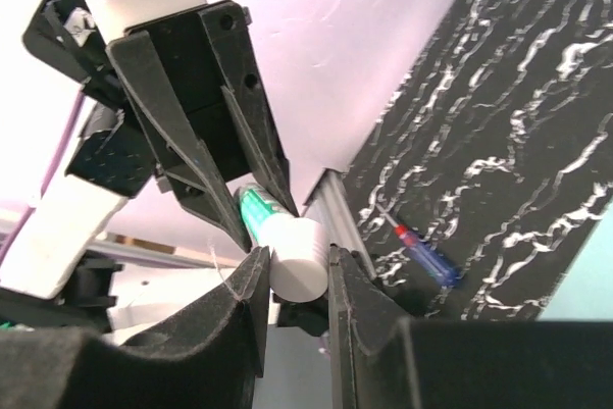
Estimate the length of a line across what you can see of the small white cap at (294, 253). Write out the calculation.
Physical size ≈ 2.9 cm
Opposite edges: (294, 217), (294, 301)
Size in the image = 301 − 217 = 84 px
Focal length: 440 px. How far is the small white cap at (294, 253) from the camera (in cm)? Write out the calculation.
Distance from the camera = focal length × physical size ÷ size in the image = 440 × 2.9 ÷ 84 = 15.2 cm
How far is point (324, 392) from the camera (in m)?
0.667
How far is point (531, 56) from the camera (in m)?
0.489
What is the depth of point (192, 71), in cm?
24.1
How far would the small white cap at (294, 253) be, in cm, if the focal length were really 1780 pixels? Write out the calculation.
Distance from the camera = focal length × physical size ÷ size in the image = 1780 × 2.9 ÷ 84 = 61.5 cm
